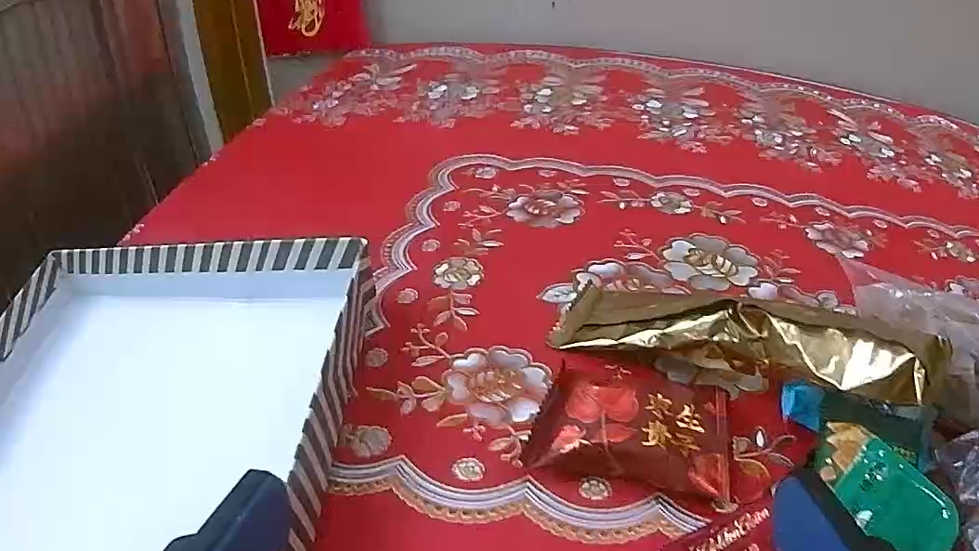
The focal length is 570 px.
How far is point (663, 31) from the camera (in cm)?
59.9
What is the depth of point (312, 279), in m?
0.275
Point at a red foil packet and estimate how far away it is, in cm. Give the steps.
Position in the image: (631, 424)
Opposite edges: (542, 410), (727, 443)
Size in pixels = √((727 - 542)² + (443 - 410)²) = 188 px
Real size ≈ 7.5 cm
Distance = focal length × real size / size in pixels = 570 × 7.5 / 188 = 22.7 cm
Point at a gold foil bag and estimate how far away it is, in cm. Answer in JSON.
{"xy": [780, 340], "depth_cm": 21.6}
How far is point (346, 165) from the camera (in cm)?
40.0
